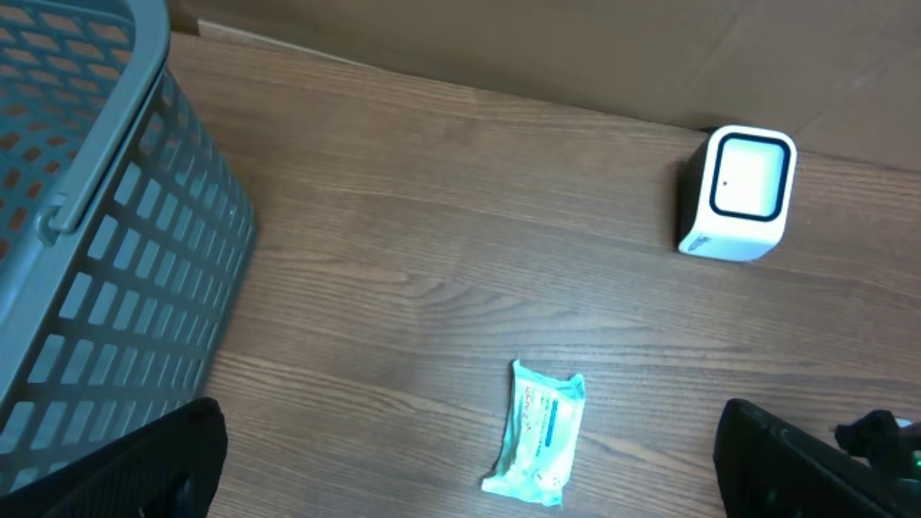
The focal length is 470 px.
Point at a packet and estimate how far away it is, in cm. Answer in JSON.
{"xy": [528, 479], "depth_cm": 42.9}
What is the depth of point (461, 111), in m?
0.578
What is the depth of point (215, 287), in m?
0.430
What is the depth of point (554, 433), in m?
0.440
